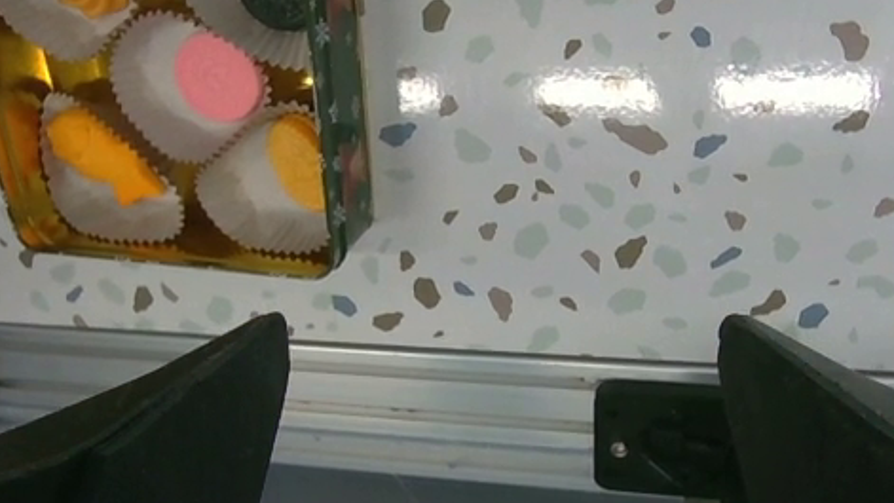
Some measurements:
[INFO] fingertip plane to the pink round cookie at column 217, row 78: 8.1 inches
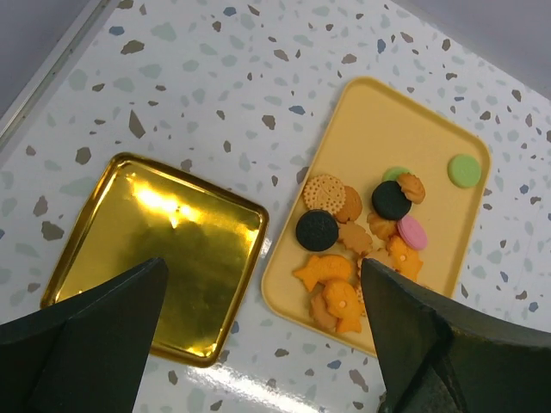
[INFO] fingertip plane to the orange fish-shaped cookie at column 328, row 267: 4.5 inches
